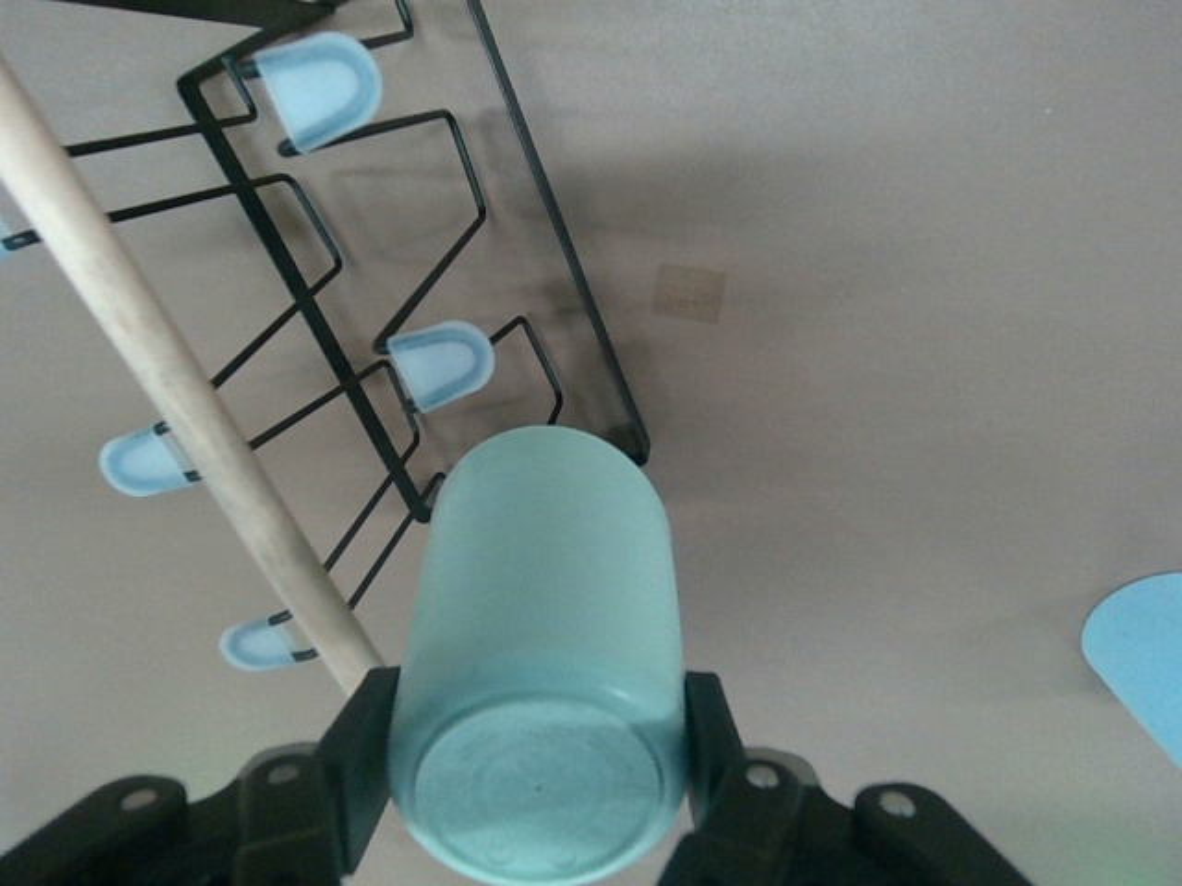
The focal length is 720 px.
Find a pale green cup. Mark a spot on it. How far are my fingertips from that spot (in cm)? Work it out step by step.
Where the fingertips would meet: pixel (548, 705), depth ~ 16.4 cm
Pale green cup: pixel (540, 728), depth ~ 12.5 cm
Ahead = object depth - fingertip depth = 12.5 - 16.4 = -3.9 cm
Right of the fingertips ~ 0.1 cm
Down from the fingertips ~ -1.0 cm
Distance = sqrt(ahead**2 + right**2 + down**2) = sqrt((-3.9)**2 + 0.1**2 + (-1.0)**2) = 4.0 cm
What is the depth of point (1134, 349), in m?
0.301
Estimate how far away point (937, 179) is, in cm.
28.2
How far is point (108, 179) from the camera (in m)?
0.325
